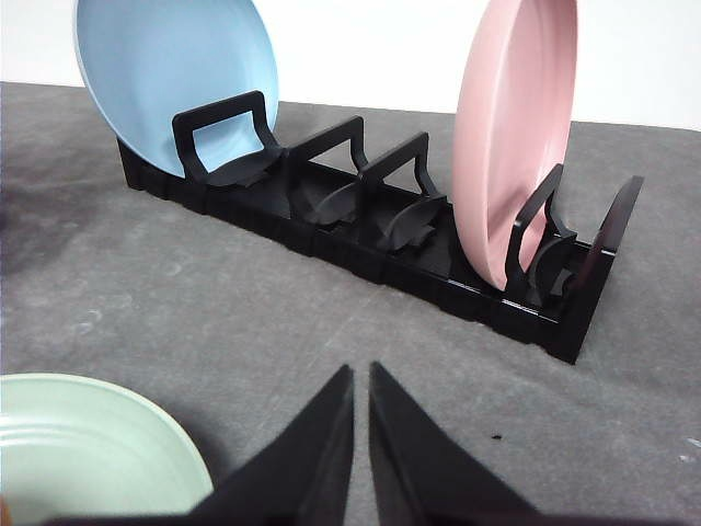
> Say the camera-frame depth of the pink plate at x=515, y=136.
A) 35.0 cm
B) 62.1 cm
A) 35.0 cm
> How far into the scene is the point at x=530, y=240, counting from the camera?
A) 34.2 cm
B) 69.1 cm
A) 34.2 cm
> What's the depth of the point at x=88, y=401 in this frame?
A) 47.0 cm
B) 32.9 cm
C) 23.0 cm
C) 23.0 cm
